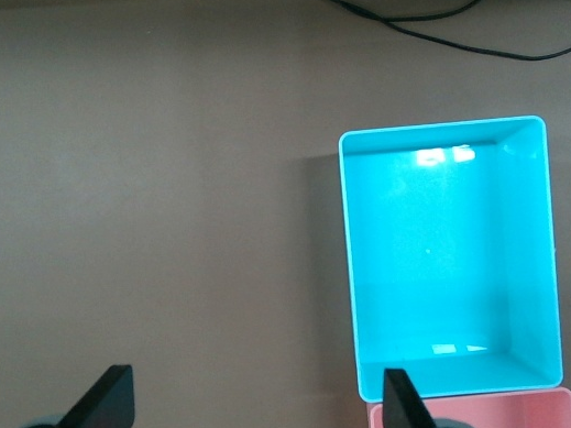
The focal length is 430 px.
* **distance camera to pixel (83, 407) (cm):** 12.0
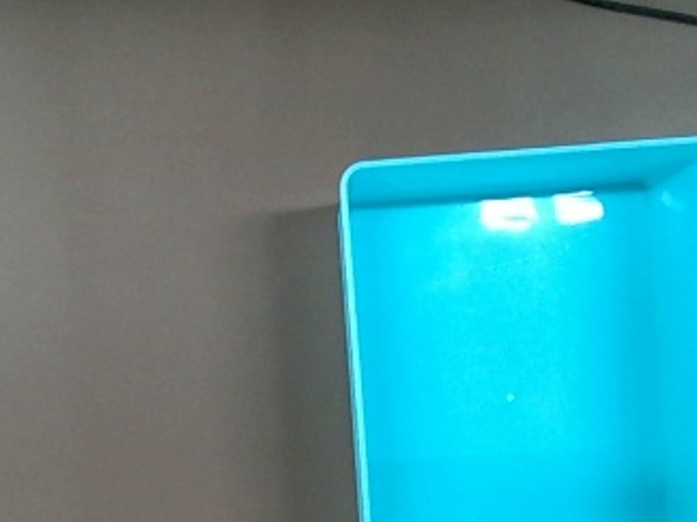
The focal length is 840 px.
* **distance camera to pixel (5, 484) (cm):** 55.6
